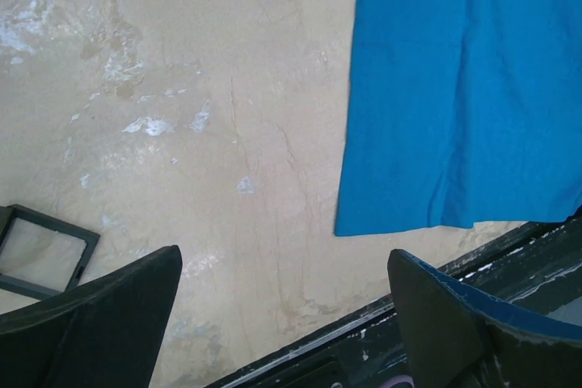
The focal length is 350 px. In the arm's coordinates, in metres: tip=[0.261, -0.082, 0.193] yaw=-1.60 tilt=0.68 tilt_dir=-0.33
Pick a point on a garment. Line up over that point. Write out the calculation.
Garment: pixel (487, 105)
Where the gripper would land: (246, 183)
Offset right in the image ≈ 0.254 m
Offset up in the image ≈ 0.076 m
Image right, in the arm's axes = (cos(yaw), sin(yaw)) = (cos(-1.60), sin(-1.60)) = (-0.029, -1.000)
Image up, in the arm's axes = (-sin(yaw), cos(yaw)) = (1.000, -0.029)
Move = offset right · image right + offset up · image up = 0.254 · (-0.029, -1.000) + 0.076 · (1.000, -0.029) = (0.069, -0.256) m
New position = tip + move = (0.261, -0.082) + (0.069, -0.256) = (0.330, -0.338) m
Distance to move = √(0.069² + (-0.256)²) = 0.265 m
Lined up to begin with (within 0.02 m)? 0.265 ≥ 0.02, so no
